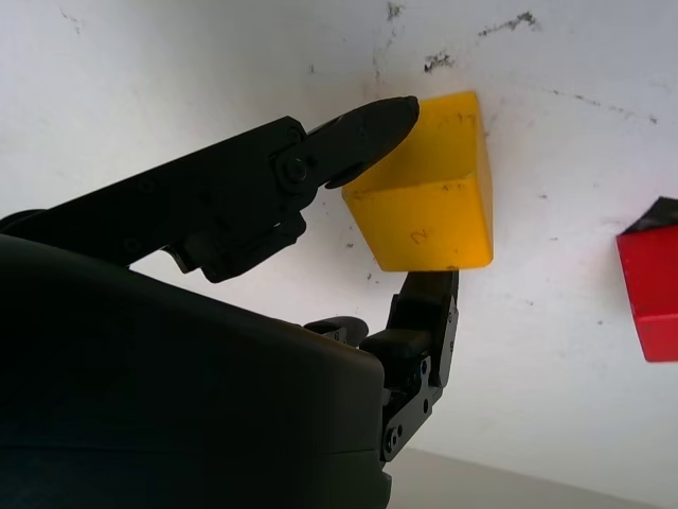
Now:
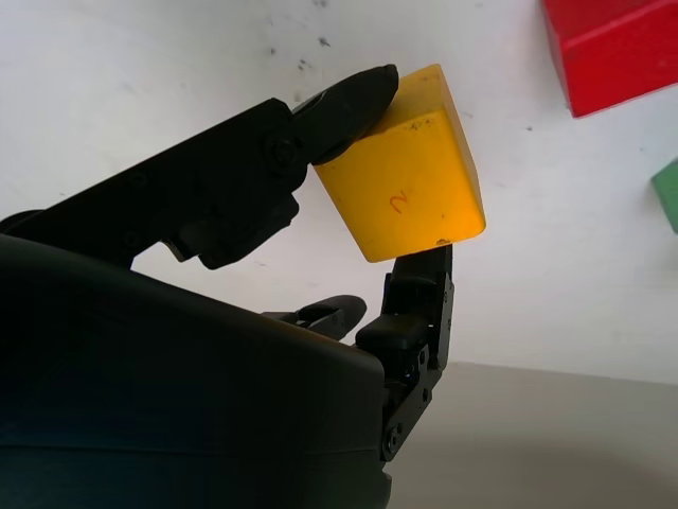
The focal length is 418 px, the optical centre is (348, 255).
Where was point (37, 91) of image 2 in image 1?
hidden
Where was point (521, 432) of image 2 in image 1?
out of view
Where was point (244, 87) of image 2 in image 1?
[320, 264]
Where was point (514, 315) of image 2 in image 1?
[572, 447]
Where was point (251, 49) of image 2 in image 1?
[330, 242]
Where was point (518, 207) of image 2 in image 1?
[583, 372]
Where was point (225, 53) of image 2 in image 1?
[306, 242]
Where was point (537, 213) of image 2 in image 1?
[603, 379]
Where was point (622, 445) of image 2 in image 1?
out of view
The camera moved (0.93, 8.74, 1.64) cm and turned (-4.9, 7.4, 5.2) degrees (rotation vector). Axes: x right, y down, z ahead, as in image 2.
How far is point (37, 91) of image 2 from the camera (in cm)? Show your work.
Same point in image 1: hidden, so can't triangulate
Depth ≈ 25.9 cm
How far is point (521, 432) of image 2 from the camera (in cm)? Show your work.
Same point in image 1: out of view, so can't triangulate
Depth ≈ 83.7 cm
